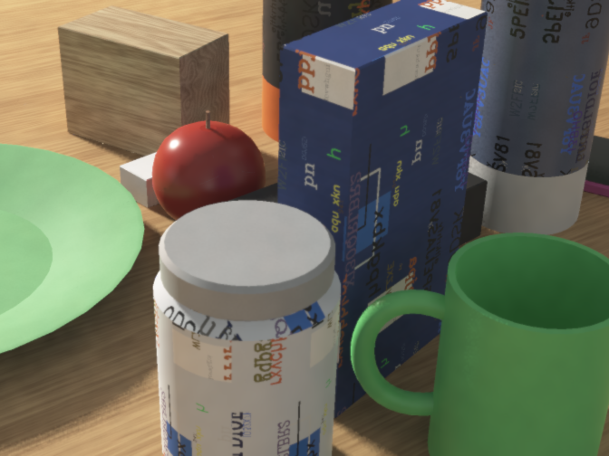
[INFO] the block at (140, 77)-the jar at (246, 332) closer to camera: the jar
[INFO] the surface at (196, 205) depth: 574 mm
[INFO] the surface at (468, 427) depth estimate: 409 mm
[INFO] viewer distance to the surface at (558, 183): 595 mm
